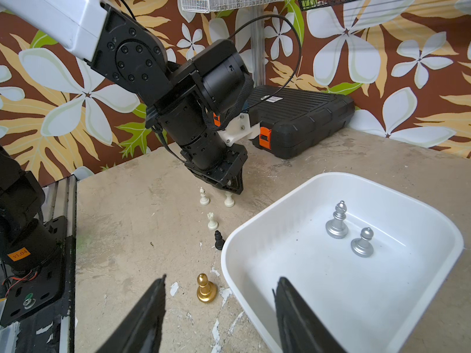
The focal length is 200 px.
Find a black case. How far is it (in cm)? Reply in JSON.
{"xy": [298, 120], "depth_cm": 46.0}
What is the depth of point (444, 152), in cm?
41.4
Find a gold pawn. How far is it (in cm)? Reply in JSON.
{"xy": [207, 288], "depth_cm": 25.3}
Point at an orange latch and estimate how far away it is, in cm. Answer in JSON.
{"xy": [264, 131], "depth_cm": 48.8}
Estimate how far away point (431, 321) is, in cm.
20.5
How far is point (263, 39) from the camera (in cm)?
73.7
